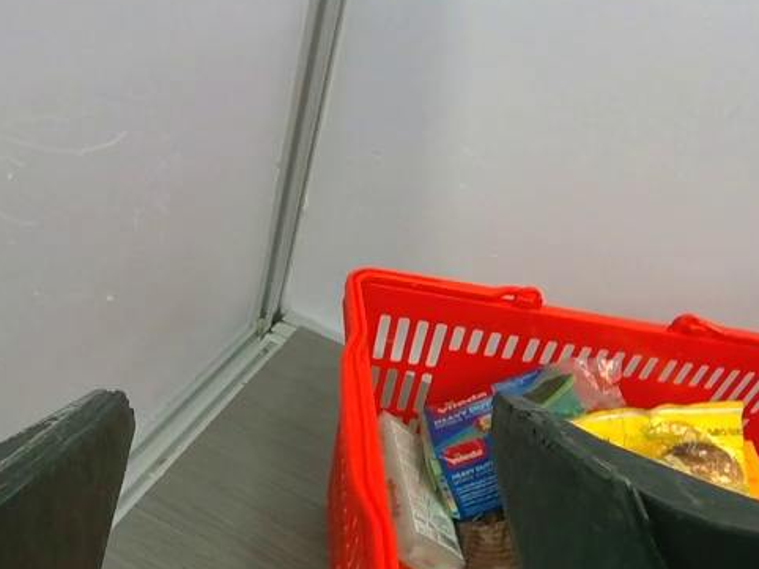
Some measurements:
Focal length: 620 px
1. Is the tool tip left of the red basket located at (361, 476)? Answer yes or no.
Yes
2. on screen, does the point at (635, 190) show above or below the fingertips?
Above
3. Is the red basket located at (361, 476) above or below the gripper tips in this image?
Below
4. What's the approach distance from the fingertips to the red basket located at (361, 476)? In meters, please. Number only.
0.063
